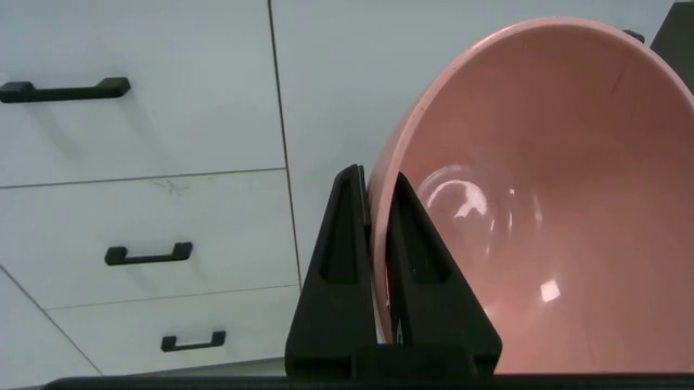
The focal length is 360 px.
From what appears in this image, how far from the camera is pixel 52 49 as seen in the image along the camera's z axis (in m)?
0.309

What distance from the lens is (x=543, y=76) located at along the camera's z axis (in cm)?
12.8

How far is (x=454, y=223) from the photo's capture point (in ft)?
0.567

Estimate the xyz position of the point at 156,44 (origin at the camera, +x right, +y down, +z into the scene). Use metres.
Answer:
(-0.166, -0.138, 0.314)

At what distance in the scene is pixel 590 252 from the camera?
0.534 feet

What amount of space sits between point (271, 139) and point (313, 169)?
0.061 m

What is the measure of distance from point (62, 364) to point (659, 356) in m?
0.789

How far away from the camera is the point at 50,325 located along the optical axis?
0.538 m

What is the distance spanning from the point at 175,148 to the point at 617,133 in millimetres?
375

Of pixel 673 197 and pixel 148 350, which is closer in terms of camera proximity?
pixel 673 197

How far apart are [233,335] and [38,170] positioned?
1.212 feet

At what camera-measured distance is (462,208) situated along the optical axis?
17.3cm

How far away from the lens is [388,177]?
0.092m

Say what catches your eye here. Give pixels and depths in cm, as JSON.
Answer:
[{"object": "bowl", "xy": [542, 195], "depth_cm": 17.0}]

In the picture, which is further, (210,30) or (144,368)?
(144,368)

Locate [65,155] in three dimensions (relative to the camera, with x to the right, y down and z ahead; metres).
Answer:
(-0.292, -0.048, 0.372)

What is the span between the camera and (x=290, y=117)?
369mm
